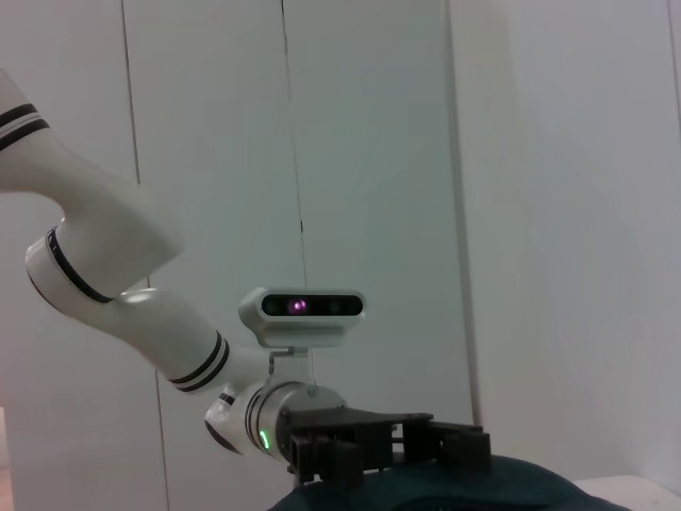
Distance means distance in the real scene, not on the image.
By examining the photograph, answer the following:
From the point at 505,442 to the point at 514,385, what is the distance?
0.128 meters

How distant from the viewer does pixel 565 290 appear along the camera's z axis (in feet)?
2.961

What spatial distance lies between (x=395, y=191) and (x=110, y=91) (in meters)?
0.640

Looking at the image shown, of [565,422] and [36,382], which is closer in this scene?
[565,422]

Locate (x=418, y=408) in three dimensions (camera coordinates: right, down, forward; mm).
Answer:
(145, 308, 1320)

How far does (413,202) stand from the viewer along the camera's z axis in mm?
1362

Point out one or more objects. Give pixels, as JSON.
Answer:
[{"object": "bag", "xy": [479, 491]}]

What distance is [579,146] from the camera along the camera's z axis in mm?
835

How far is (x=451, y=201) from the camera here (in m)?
1.360

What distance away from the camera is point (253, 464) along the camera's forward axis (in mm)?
1329

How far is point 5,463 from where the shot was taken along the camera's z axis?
51.96 inches

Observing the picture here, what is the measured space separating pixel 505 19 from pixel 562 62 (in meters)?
0.219

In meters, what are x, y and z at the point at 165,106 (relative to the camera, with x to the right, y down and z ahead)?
(-0.387, -0.320, 1.377)

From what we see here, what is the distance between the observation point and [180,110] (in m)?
1.378

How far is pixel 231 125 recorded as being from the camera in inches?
54.24

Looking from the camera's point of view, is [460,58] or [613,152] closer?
[613,152]

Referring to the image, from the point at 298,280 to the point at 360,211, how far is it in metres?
0.196
